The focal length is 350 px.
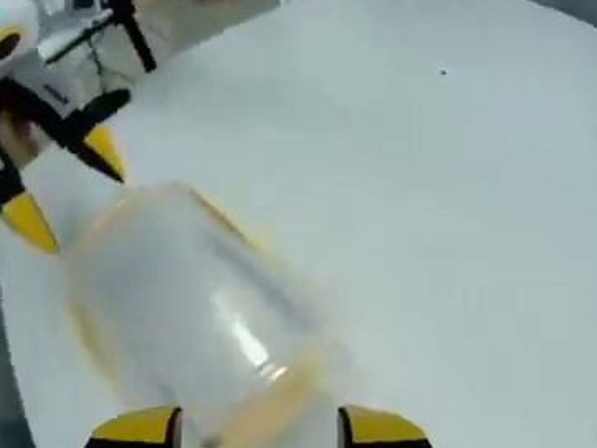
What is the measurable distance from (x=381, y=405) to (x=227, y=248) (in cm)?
17.0

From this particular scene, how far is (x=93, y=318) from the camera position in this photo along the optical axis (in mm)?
259

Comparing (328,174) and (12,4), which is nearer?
(12,4)

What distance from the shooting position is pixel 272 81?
457 mm

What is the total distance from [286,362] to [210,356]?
2.11 inches

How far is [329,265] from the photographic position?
252 mm

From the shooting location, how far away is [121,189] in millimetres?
368

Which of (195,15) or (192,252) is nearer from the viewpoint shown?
(192,252)

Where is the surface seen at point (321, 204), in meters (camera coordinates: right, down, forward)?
(0.019, -0.017, 0.292)

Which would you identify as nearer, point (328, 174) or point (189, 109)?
point (328, 174)

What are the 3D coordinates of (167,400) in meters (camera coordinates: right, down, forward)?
(-0.086, 0.121, 0.204)

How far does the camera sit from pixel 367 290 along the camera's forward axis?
23.5 cm

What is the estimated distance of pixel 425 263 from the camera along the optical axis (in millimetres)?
238

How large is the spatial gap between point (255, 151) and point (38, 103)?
21.7 centimetres

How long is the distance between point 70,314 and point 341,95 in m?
0.379

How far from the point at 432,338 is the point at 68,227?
388mm

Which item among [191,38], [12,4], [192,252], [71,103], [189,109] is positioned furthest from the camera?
[191,38]

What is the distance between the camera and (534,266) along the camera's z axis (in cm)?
21.7

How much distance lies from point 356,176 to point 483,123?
0.162 m

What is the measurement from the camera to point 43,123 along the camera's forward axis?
0.672 ft

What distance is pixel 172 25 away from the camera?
3.649 m

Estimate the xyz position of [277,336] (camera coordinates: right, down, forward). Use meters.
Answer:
(-0.013, 0.075, 0.224)

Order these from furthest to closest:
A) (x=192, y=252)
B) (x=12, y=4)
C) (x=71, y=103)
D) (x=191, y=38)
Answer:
(x=191, y=38) → (x=192, y=252) → (x=71, y=103) → (x=12, y=4)
